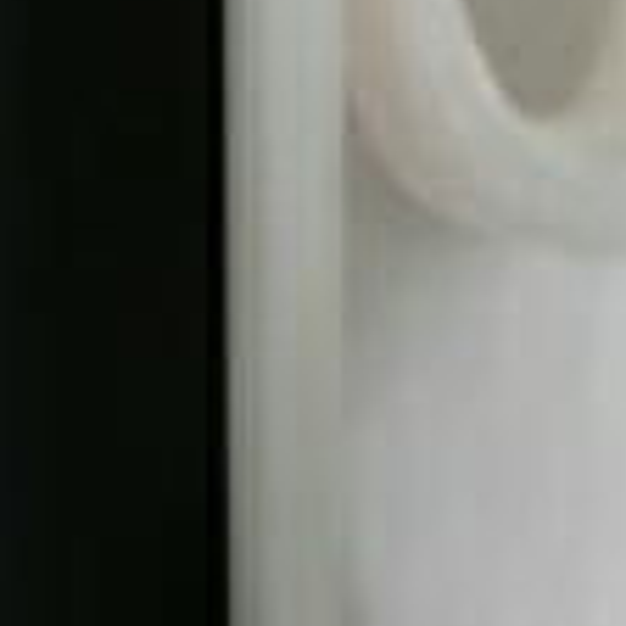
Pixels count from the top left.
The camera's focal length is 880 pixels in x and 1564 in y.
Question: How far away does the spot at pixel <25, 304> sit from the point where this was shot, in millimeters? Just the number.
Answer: 90

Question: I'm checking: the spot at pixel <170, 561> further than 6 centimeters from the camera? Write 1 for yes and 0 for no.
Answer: 1

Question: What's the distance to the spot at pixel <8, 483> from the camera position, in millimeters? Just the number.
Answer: 91

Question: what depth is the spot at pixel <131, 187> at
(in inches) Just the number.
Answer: 4

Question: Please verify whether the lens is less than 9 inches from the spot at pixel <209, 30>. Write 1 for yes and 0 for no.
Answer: 1

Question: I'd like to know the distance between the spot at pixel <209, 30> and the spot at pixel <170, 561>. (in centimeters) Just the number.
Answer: 3

